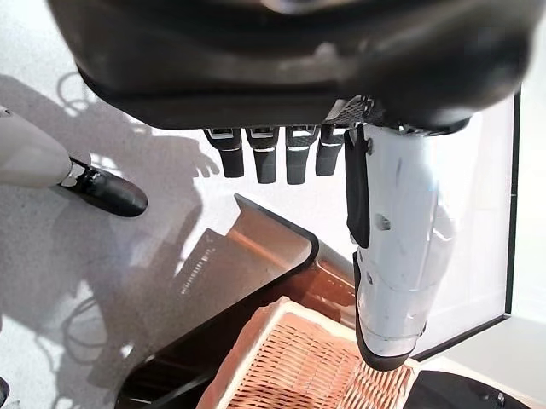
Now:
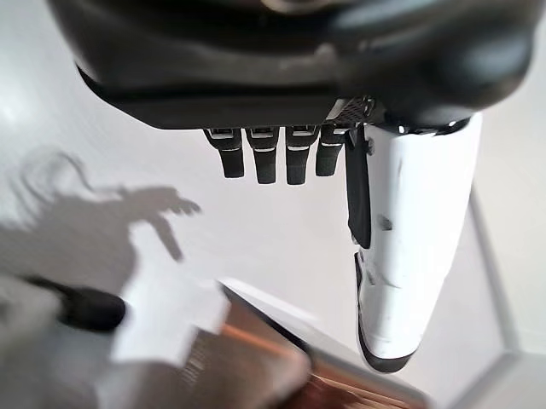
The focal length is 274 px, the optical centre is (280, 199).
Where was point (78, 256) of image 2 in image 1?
[97, 138]
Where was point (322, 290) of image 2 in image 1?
[336, 221]
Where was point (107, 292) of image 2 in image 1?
[127, 181]
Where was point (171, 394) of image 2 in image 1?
[181, 284]
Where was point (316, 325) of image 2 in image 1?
hidden
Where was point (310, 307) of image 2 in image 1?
[322, 234]
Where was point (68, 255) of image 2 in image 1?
[88, 134]
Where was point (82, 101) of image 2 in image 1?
out of view
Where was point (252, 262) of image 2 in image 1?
hidden
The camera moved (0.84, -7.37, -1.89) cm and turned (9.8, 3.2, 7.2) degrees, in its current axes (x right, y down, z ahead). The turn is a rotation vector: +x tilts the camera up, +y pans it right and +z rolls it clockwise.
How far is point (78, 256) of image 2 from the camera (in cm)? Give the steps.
Match in image 1: (97, 138)
Lens distortion: small
Without the rotation = (97, 138) rotated by (-9.8, -3.2, -7.2) degrees = (74, 209)
Shift in y = 209 − 256 = -47 px
Pixels from centre = 209 − 199 = 10 px
Depth = (focal length × move down − pixels from centre × move ahead) ÷ shift = (274 × (-7.37) − 10 × (-1.89)) ÷ (-47) = (-2019.38 − (-18.9)) ÷ (-47) = -2000.48 ÷ (-47) = 42.6 cm
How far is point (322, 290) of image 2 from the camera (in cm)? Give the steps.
Match in image 1: (336, 221)
Lens distortion: small
Without the rotation = (336, 221) rotated by (-9.8, -3.2, -7.2) degrees = (327, 262)
Shift in y = 262 − 290 = -28 px
Pixels from centre = 262 − 199 = 63 px
Depth = (focal length × move down − pixels from centre × move ahead) ÷ shift = (274 × (-7.37) − 63 × (-1.89)) ÷ (-28) = (-2019.38 − (-119.07)) ÷ (-28) = -1900.31 ÷ (-28) = 67.9 cm
